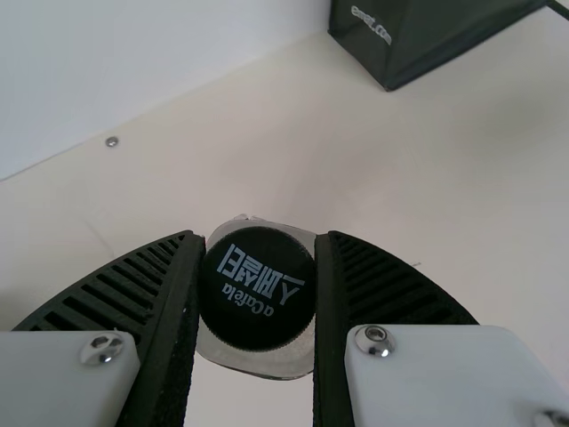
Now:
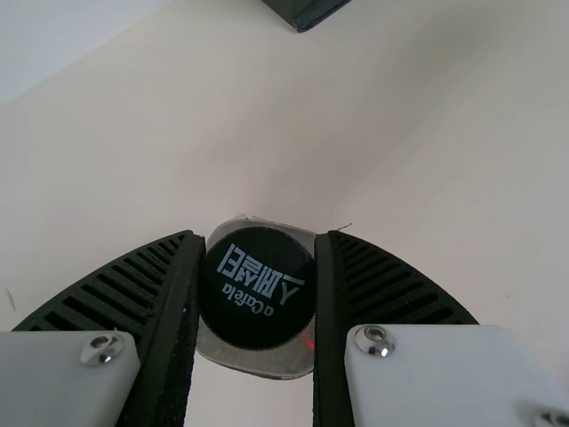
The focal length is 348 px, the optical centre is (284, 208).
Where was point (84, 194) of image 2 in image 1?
[194, 204]
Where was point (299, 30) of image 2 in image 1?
[387, 90]
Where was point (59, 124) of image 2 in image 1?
[176, 142]
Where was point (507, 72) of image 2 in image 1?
[566, 151]
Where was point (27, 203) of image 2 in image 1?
[146, 204]
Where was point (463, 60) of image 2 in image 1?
[528, 135]
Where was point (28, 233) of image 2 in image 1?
[146, 230]
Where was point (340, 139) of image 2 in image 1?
[416, 189]
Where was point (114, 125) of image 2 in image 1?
[223, 149]
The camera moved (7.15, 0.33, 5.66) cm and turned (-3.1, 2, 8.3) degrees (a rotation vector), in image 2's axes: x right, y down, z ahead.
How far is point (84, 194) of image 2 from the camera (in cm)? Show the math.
Same point in image 1: (194, 204)
Lens distortion: small
Without the rotation = (194, 204) rotated by (3.1, -2, -8.3) degrees = (180, 199)
Parallax in x = 180 − 84 = 96 px
Pixels from centre = 180 − 284 = -104 px
Depth = (focal length × move right − pixels from centre × move ahead) / parallax = (348 × 7.15 − (-104) × 5.66) / 96 = (2488.2 − (-588.64)) / 96 = 3076.84 / 96 = 32.1 cm
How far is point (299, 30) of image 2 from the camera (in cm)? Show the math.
Same point in image 1: (387, 90)
Lens distortion: small
Without the rotation = (387, 90) rotated by (3.1, -2, -8.3) degrees = (356, 57)
Parallax in x = 356 − 299 = 57 px
Pixels from centre = 356 − 284 = 72 px
Depth = (focal length × move right − pixels from centre × move ahead) / parallax = (348 × 7.15 − 72 × 5.66) / 57 = (2488.2 − 407.52) / 57 = 2080.68 / 57 = 36.5 cm
